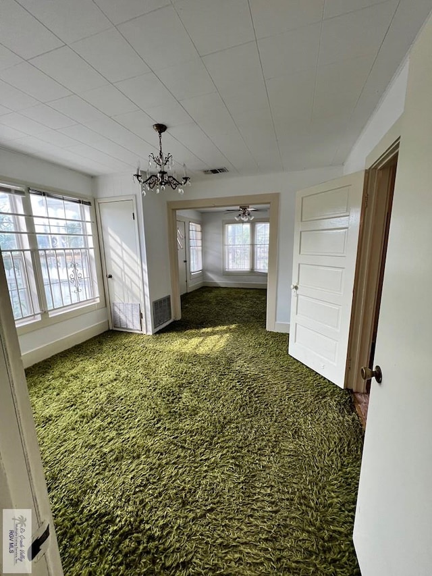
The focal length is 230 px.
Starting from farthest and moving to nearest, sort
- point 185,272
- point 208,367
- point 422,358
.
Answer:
point 185,272 → point 208,367 → point 422,358

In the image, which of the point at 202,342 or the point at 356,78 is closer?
the point at 356,78

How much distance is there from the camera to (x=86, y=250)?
362 cm

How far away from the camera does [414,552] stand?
1.98ft

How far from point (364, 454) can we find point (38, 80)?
281 cm

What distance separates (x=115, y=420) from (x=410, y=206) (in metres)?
2.35

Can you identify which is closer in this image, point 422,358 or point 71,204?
point 422,358

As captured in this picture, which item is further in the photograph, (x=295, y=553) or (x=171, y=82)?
(x=171, y=82)

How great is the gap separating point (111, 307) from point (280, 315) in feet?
9.34

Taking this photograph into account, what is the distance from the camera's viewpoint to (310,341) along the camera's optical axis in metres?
2.66

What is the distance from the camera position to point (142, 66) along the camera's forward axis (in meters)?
1.40

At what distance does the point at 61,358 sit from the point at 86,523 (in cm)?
224

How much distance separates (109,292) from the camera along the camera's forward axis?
12.9ft

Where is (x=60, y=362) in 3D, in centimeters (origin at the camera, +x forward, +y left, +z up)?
(292, 195, -93)

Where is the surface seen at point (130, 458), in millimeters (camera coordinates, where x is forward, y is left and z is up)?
(1606, 590, -1175)

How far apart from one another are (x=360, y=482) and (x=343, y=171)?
3.49m

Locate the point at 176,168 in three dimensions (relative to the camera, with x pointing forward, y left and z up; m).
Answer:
(3.29, 0.56, 1.69)

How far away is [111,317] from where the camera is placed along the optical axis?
401cm

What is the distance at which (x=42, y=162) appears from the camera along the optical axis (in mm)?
2918

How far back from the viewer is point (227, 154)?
283cm

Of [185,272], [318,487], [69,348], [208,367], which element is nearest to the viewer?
[318,487]

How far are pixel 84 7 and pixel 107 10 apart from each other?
10 cm

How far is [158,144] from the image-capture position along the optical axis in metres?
2.52
